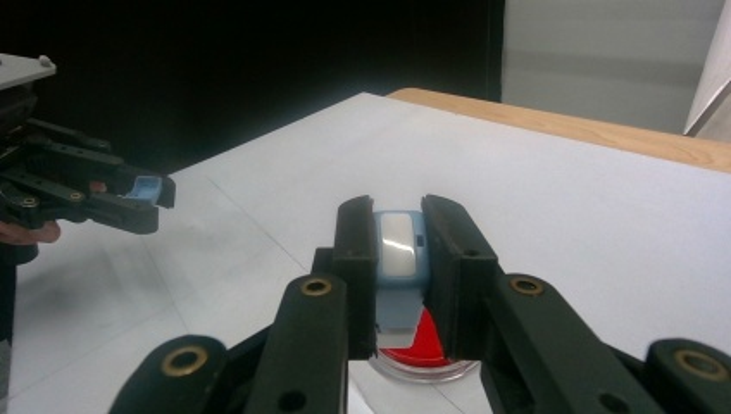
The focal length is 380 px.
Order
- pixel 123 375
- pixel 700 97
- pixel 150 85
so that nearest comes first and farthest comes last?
pixel 123 375
pixel 150 85
pixel 700 97

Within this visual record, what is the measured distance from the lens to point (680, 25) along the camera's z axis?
1227 millimetres

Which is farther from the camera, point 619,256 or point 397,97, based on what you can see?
point 397,97

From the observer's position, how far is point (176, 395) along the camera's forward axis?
1.96 inches

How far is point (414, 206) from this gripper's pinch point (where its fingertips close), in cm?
23.0

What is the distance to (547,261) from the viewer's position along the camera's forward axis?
0.843 feet

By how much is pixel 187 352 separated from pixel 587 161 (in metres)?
0.38

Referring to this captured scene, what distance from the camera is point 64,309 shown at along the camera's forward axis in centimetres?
30.2

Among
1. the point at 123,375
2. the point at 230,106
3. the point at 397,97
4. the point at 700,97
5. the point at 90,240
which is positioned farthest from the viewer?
the point at 700,97

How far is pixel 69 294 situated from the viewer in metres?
0.32

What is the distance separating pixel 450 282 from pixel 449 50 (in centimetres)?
129.0

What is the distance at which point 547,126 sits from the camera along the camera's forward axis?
0.46 m

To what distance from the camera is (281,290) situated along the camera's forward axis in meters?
0.28

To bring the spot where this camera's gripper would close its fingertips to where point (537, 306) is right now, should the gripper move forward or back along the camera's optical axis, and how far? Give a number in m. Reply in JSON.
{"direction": "back", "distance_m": 0.048}

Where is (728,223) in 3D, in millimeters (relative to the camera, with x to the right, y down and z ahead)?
(250, 12, 256)

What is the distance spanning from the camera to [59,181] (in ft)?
0.89

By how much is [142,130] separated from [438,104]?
1.742 feet

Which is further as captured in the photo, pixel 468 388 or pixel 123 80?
pixel 123 80

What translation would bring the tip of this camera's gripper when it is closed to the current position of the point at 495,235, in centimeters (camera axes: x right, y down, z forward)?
(9.2, 1.6, 17.5)

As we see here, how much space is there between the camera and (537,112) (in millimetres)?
500

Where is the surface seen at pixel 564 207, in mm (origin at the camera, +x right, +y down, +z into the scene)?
(160, 1, 299)

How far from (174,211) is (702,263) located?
17.80 inches

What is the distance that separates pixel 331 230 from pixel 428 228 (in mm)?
242

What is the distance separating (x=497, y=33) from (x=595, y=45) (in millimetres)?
369

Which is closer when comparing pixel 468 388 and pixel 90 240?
pixel 468 388

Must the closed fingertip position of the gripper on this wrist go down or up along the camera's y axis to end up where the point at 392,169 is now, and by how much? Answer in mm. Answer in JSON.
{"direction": "up", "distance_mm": 45}

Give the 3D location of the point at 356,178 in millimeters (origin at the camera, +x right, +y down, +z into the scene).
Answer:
(-9, -29, 398)
